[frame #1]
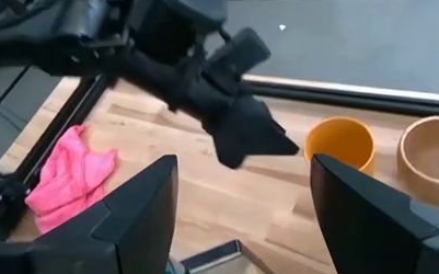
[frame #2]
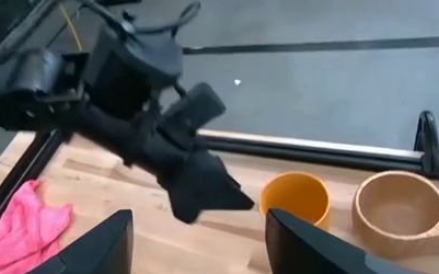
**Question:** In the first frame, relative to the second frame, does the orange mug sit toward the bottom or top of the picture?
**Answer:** top

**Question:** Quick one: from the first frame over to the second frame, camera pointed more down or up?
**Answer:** up

